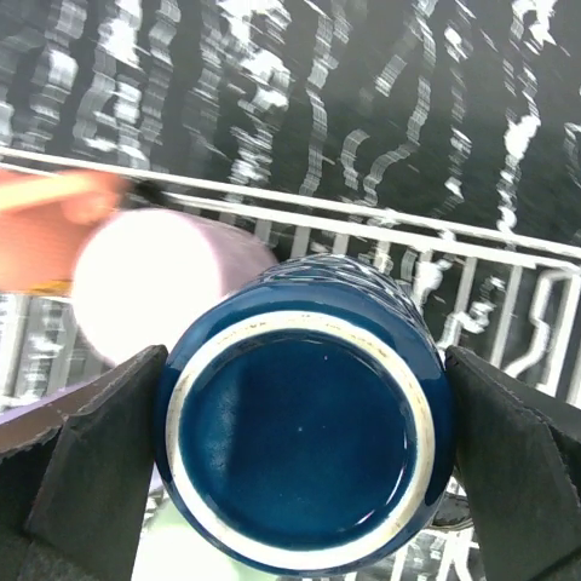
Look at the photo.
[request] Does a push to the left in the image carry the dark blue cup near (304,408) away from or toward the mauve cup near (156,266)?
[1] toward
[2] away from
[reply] [1]
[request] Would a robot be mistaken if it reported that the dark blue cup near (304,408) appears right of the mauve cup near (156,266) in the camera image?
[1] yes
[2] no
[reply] [2]
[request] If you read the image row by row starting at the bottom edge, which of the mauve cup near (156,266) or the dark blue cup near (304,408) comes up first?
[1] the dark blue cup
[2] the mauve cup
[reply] [1]
